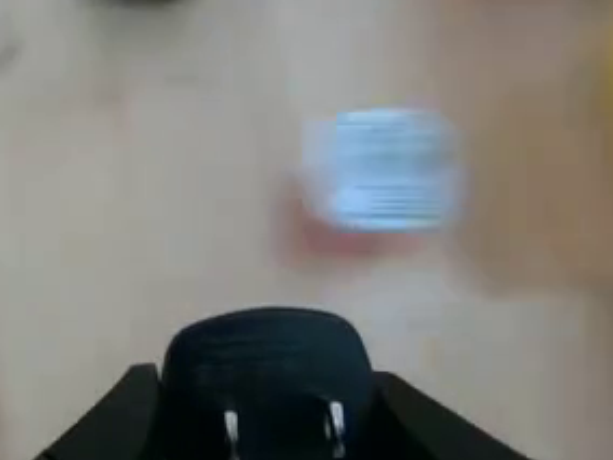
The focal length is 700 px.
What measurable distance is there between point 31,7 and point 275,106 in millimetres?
82

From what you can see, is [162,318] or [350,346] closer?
[350,346]

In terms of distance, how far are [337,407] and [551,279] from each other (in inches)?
5.60

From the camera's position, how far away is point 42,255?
0.640 feet

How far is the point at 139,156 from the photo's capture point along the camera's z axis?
206 millimetres

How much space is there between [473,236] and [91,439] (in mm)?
159

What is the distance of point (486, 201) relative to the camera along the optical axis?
0.219 m

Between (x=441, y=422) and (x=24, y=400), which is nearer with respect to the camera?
(x=441, y=422)

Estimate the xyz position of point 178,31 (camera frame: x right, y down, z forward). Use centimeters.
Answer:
(-4.0, -6.1, 21.7)

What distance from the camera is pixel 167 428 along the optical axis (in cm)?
9.0

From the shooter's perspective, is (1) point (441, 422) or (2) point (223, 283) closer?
(1) point (441, 422)

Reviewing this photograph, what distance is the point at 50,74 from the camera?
0.208m

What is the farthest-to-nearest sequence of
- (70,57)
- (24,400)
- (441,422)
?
(70,57)
(24,400)
(441,422)

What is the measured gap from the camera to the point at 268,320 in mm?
97

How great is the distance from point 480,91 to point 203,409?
165 millimetres

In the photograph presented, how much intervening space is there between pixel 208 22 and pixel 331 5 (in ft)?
0.127

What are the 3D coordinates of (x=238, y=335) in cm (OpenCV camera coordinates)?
(-0.9, 1.4, 9.5)

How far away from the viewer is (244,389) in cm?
8.9

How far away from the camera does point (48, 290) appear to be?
0.193 meters

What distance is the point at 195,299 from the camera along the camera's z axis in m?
0.199

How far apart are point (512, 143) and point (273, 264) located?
0.082m

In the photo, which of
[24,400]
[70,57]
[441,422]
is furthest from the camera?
[70,57]

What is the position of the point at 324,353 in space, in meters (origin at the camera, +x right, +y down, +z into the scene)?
(0.002, 0.016, 0.094)
